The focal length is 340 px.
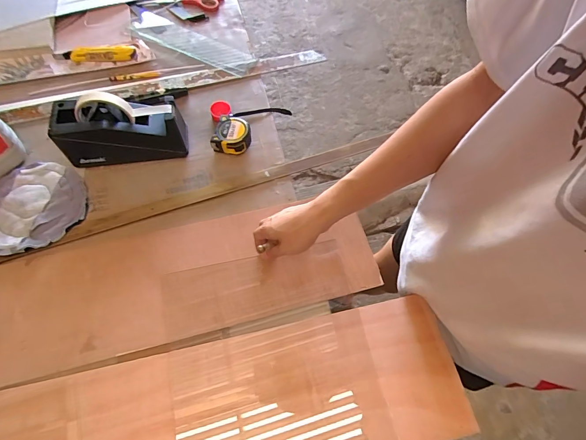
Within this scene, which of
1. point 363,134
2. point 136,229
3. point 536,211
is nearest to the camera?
point 536,211

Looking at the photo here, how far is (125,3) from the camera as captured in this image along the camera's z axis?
2.672ft

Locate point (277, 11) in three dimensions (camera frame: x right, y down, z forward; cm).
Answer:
(-9.4, -125.3, 205.0)

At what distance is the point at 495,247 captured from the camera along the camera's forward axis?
0.305 m

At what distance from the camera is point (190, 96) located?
71.4cm

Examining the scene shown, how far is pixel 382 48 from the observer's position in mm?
1936

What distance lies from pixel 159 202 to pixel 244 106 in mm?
274

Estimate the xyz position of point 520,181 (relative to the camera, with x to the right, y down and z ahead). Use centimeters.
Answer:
(19.4, -3.3, 29.1)

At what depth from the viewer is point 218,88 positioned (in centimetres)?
71.7

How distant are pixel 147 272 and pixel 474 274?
0.458 metres

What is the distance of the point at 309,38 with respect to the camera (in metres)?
1.979

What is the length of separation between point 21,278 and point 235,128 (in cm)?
41.7

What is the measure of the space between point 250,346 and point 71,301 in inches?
11.02

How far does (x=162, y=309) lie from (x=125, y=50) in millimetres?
568

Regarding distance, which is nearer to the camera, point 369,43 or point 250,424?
point 250,424

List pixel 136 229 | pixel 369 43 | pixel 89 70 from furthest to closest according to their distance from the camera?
pixel 369 43
pixel 89 70
pixel 136 229

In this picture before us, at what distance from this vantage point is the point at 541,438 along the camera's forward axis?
1.143 metres

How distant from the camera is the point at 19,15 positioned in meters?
0.837

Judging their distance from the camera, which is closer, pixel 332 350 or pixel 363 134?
pixel 332 350

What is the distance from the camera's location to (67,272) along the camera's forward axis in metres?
0.531

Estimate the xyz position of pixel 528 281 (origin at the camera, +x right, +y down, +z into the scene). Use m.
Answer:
(0.197, 0.052, 0.285)

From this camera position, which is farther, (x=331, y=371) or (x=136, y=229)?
(x=136, y=229)

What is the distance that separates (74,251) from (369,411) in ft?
1.677
